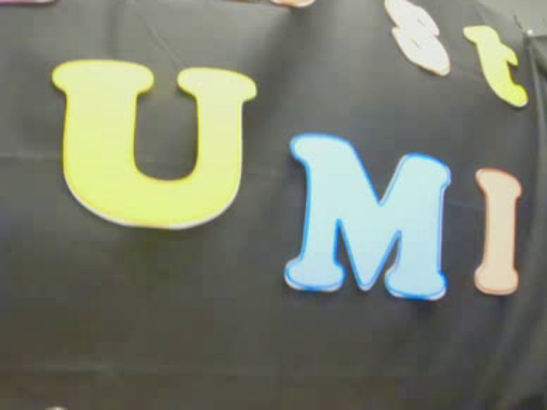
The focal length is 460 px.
> I want the one farther from the camera, point (402, 264) or point (21, 320).
point (402, 264)
> Depth reading at point (406, 278)? Round it.
about 89 centimeters
> Measure the straight-line distance from point (402, 264) to point (21, 320). Round it.
about 73 centimeters
> Tell me whether point (223, 6) is closer to the camera than point (105, 297).
no
> How far from the camera would you say point (193, 293) is? Round it.
about 74 centimeters
> Tell me how far into the scene point (234, 275) sits, measured from the camera. Round it.
about 77 centimeters
> Please give distance of point (105, 297) from point (193, 293). Round it.
about 15 centimeters
